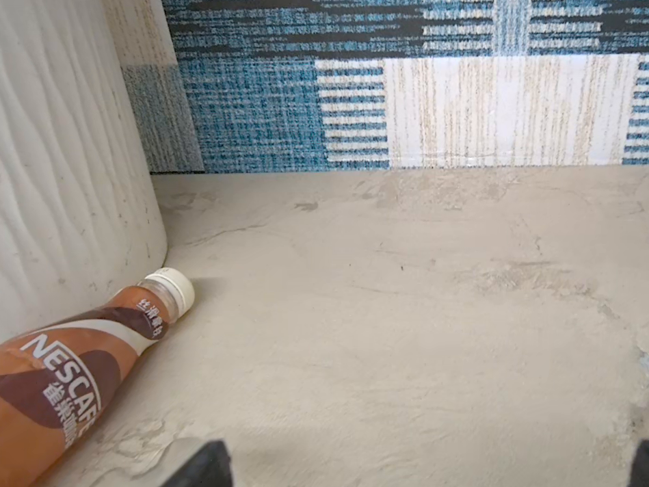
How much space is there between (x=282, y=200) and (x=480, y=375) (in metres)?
0.264

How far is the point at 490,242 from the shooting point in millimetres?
356

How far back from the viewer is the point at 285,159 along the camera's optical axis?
1.744 feet

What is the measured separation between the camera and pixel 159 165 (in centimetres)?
57.0

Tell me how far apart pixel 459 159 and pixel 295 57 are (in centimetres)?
19.5

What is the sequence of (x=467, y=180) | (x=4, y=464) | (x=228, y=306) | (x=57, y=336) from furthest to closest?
(x=467, y=180) > (x=228, y=306) > (x=57, y=336) > (x=4, y=464)

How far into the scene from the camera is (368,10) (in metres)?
0.431

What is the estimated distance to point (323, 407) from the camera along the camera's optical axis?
0.268 meters

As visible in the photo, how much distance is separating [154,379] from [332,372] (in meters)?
0.105

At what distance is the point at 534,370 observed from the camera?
0.836 ft

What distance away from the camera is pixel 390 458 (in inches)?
9.25

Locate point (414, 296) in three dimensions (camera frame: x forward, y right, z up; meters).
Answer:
(0.324, 0.065, -0.035)

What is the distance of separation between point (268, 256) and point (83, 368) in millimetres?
153

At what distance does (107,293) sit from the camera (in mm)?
345

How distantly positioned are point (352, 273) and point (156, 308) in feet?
0.417

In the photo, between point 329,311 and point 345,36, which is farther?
point 345,36

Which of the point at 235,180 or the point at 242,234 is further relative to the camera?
the point at 235,180

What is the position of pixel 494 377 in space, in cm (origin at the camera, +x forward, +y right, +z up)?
(25.8, 9.9, -7.3)

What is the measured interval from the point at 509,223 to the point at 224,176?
0.984 feet

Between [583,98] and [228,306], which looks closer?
[228,306]

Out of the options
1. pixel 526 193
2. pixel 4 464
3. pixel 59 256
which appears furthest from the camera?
pixel 526 193

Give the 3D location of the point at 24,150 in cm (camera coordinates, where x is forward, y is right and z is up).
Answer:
(28.0, -14.9, 4.7)

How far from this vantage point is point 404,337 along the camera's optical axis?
0.969 ft
